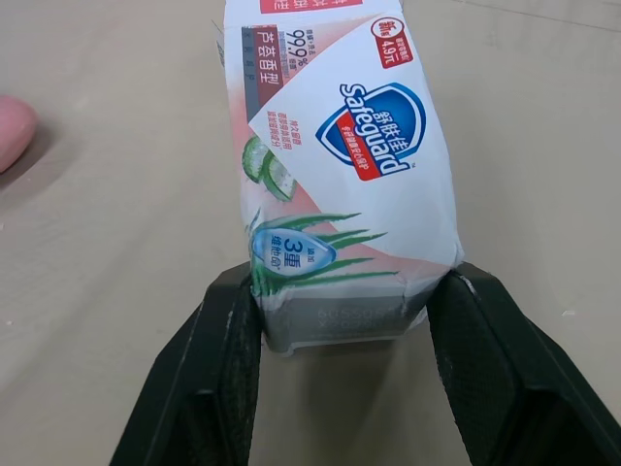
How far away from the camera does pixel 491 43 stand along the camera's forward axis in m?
0.219

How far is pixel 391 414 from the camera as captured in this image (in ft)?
0.315

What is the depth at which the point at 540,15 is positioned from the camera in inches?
9.42

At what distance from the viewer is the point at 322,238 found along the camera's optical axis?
0.082 meters

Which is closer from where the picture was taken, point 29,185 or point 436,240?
point 436,240

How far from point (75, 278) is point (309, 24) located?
0.363 ft

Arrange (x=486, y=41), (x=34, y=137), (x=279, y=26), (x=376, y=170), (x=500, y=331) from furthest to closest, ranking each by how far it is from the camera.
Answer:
1. (x=486, y=41)
2. (x=34, y=137)
3. (x=279, y=26)
4. (x=376, y=170)
5. (x=500, y=331)

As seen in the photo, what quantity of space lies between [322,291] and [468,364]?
3.1 centimetres

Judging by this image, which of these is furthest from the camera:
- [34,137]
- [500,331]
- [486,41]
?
[486,41]

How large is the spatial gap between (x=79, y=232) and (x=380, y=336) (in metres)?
0.109

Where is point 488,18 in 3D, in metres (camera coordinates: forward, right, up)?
(0.236, 0.110, 0.135)

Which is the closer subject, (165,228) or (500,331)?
(500,331)

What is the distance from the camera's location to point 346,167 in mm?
93

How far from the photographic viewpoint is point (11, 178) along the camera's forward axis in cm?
14.7

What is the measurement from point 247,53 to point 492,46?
6.60 inches

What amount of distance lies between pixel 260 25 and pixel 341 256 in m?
0.087

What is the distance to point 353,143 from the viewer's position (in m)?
0.098

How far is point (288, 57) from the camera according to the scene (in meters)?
0.115

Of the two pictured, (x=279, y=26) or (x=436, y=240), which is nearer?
(x=436, y=240)

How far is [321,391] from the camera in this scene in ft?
0.328

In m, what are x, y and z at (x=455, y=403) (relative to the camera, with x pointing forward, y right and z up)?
(0.078, 0.029, -0.035)

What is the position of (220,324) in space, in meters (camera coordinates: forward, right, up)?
(0.067, -0.016, -0.016)
